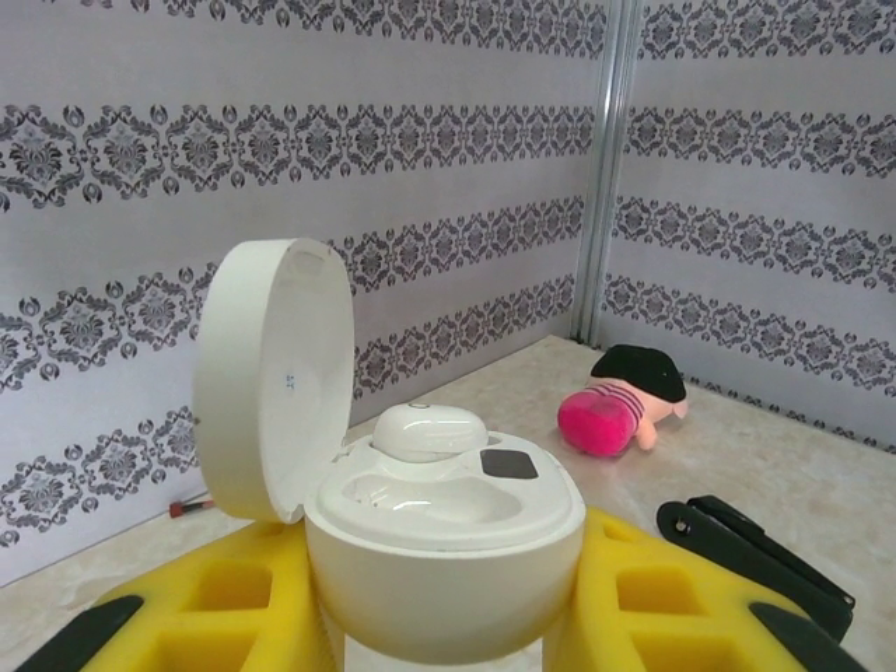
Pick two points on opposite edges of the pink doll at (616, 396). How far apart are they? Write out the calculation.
Physical span ≈ 11.4 cm
Edge pixels: (591, 371), (656, 437)
Span in pixels = sqrt((656 - 591)^2 + (437 - 371)^2) = 93 px
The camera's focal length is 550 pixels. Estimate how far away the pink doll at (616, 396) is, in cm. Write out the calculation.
Distance = focal length * physical span / span in pixels = 550 * 11.4 / 93 = 67.4 cm
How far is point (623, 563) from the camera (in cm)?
7.0
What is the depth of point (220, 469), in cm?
6.3
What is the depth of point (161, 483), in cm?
53.4
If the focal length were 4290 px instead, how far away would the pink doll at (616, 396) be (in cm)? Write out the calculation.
Distance = focal length * physical span / span in pixels = 4290 * 11.4 / 93 = 525.9 cm
